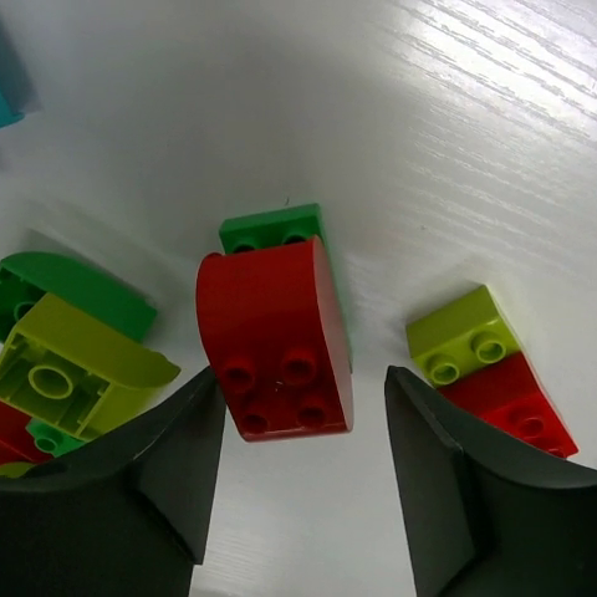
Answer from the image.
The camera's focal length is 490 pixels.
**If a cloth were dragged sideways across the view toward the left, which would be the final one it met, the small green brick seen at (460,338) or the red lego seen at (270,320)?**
The red lego.

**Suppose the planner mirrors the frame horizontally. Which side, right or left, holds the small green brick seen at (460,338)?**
Left.

